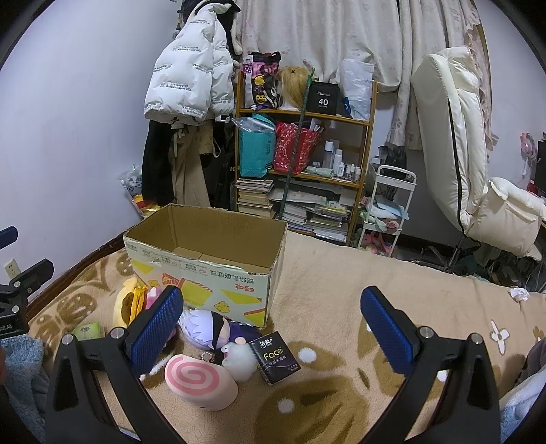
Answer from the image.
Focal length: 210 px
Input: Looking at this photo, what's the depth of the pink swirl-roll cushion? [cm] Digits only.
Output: 17.0
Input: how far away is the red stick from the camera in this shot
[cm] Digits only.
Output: No red stick in view
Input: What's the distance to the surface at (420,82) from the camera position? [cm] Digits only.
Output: 63.0
